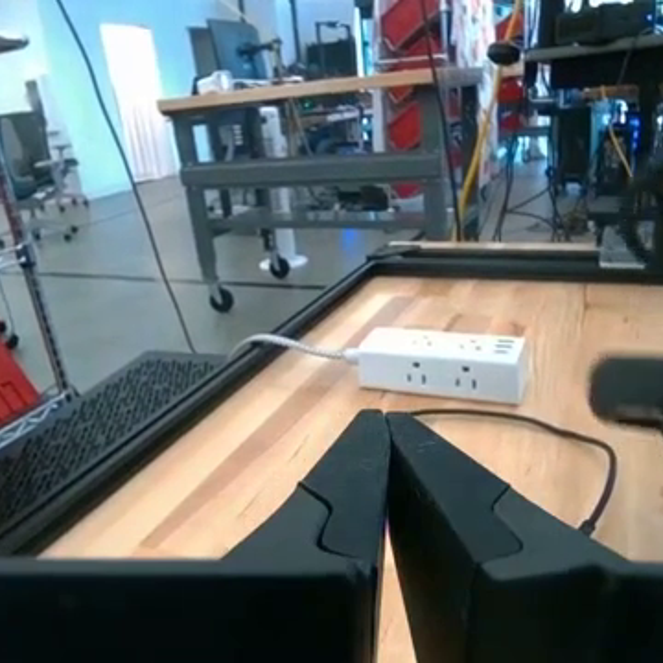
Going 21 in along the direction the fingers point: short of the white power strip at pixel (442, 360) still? nope
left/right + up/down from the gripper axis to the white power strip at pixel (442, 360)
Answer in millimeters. Move 72 mm right and 119 mm down.
